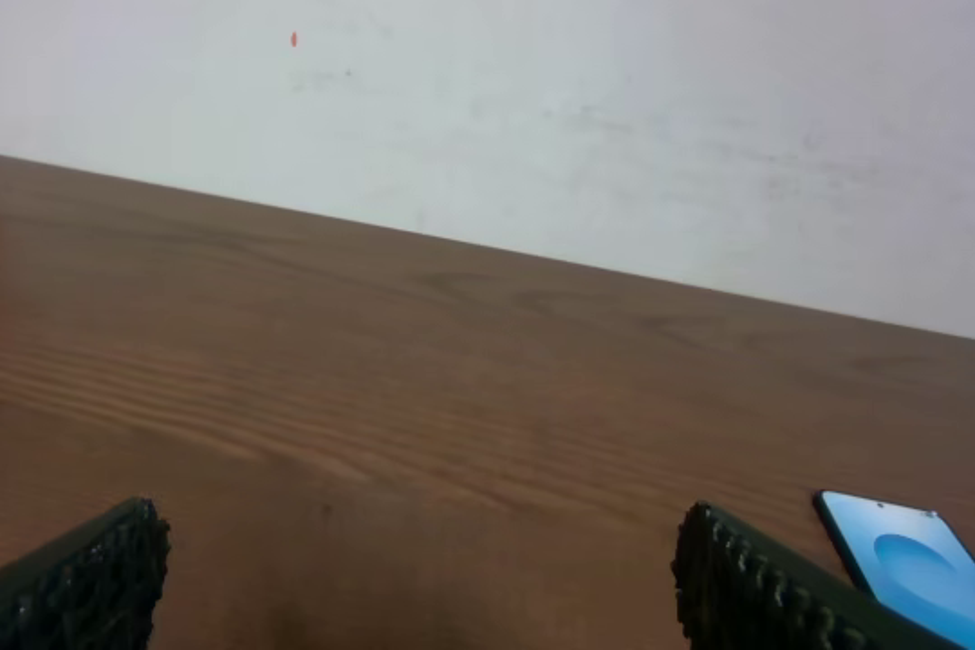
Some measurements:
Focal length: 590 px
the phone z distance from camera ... 12.5 in
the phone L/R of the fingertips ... right
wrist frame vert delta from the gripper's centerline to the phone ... 7.3 in down
